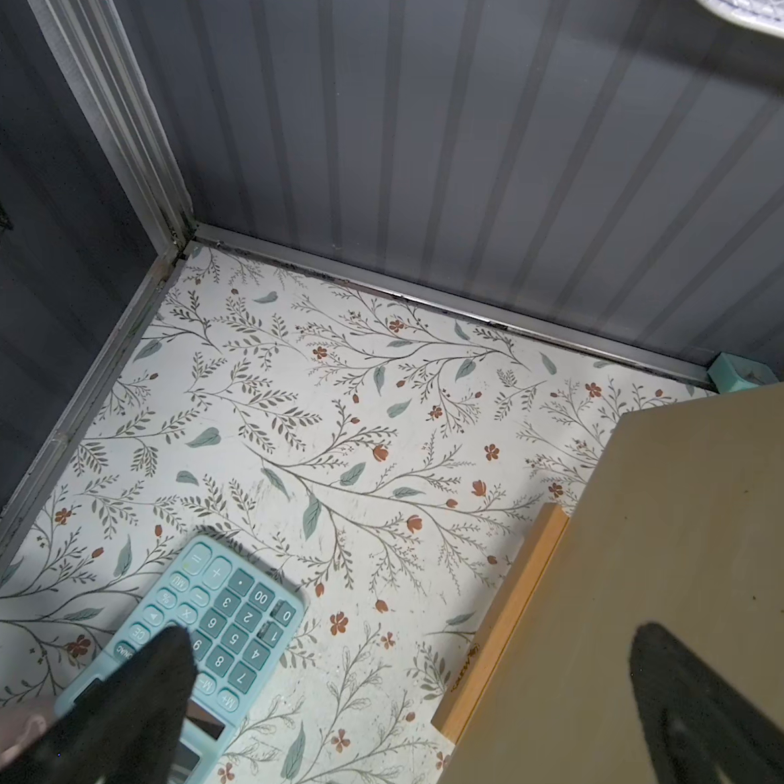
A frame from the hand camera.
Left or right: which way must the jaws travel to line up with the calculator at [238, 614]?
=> left
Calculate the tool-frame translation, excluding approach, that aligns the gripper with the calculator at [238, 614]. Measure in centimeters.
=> 14.1 centimeters to the left; 23.3 centimeters down
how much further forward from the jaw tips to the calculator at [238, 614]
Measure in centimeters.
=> 19.2 centimeters
